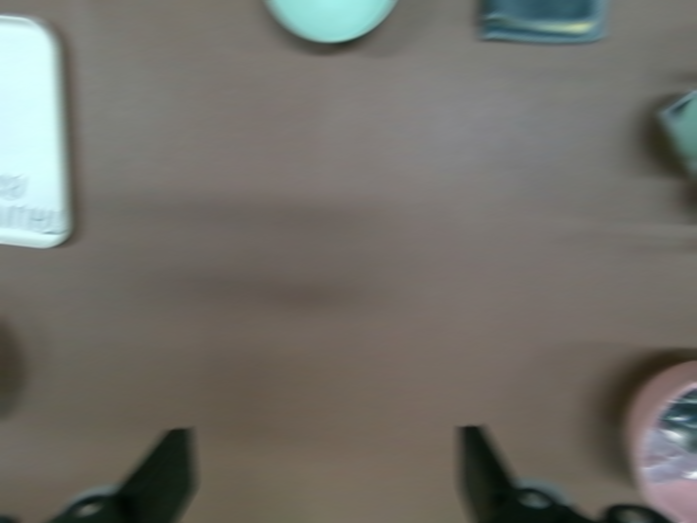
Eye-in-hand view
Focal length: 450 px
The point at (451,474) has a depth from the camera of 23.7 inches.
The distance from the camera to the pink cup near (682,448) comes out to 20.7 inches.
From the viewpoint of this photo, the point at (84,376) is 24.7 inches away.
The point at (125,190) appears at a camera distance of 22.2 inches.
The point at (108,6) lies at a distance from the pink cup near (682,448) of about 33.4 inches.
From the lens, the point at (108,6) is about 20.5 inches away.
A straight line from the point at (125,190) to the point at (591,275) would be 22.6 inches long.
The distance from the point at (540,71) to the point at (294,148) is 11.3 inches.
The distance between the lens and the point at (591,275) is 20.8 inches.
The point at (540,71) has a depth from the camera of 19.3 inches.
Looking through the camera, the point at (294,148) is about 21.0 inches away.
